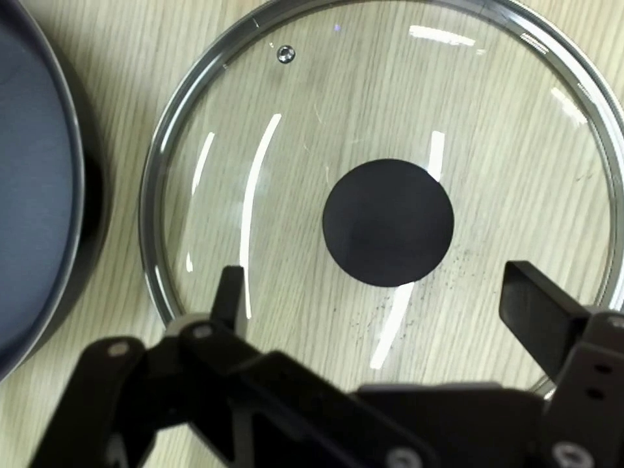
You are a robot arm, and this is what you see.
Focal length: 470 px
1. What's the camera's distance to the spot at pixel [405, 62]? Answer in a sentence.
The spot at pixel [405, 62] sits about 277 millimeters away.
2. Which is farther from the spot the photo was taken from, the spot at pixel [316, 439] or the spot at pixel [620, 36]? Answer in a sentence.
That would be the spot at pixel [620, 36].
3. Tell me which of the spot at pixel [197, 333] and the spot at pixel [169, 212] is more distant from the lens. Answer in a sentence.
That would be the spot at pixel [169, 212].
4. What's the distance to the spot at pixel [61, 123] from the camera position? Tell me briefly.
Depth: 286 millimeters.
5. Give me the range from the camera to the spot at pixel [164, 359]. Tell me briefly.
Roughly 108 millimeters from the viewpoint.
